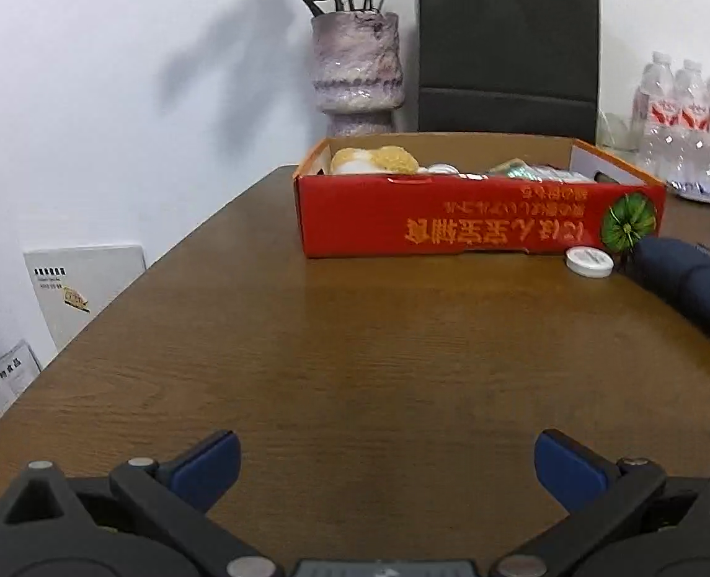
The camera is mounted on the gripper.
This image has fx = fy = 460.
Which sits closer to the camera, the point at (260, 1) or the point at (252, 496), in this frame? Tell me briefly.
The point at (252, 496) is closer to the camera.

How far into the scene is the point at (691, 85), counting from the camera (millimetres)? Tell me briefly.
It's 556 mm away.

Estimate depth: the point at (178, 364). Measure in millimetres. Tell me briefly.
It's 266 mm away.

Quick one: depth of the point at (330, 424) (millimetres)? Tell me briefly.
214 mm, roughly.

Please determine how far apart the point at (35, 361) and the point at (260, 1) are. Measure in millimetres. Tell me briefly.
Around 1191 mm.

